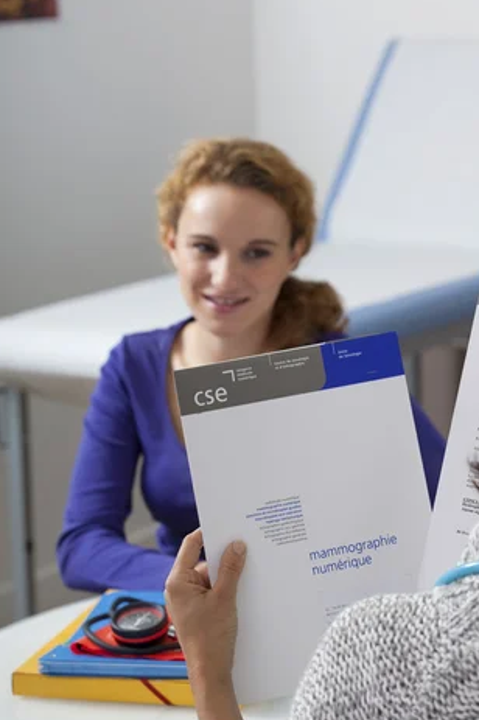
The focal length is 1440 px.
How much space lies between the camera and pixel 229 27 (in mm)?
3904

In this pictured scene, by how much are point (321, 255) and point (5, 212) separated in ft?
2.38

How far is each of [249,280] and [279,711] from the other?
2.53 ft

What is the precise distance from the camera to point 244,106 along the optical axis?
400 cm

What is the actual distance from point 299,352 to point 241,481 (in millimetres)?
128

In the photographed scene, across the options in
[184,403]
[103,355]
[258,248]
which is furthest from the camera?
[103,355]

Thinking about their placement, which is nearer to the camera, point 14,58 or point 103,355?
point 103,355

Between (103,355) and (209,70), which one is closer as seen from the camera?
(103,355)

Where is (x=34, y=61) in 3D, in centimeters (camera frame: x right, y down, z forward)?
(-47, -69, 329)

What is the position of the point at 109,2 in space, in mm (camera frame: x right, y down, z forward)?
(-317, -872, 3487)

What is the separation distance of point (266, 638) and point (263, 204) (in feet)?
3.04

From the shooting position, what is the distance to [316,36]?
388cm

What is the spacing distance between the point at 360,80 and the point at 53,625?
2389 mm

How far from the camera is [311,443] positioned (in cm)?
129

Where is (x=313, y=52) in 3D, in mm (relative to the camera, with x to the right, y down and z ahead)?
(201, -839, 3892)

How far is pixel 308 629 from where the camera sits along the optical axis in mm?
1309

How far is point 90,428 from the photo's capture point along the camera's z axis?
2096mm

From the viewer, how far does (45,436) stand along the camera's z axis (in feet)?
11.4

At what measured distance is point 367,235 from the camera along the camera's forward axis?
134 inches

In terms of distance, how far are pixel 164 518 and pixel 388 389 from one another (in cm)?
86

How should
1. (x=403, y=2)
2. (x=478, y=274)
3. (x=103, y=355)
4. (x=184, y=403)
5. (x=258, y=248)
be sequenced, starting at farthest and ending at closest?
(x=403, y=2), (x=478, y=274), (x=103, y=355), (x=258, y=248), (x=184, y=403)

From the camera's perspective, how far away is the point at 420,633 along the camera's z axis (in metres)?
0.97

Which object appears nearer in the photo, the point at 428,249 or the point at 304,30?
the point at 428,249
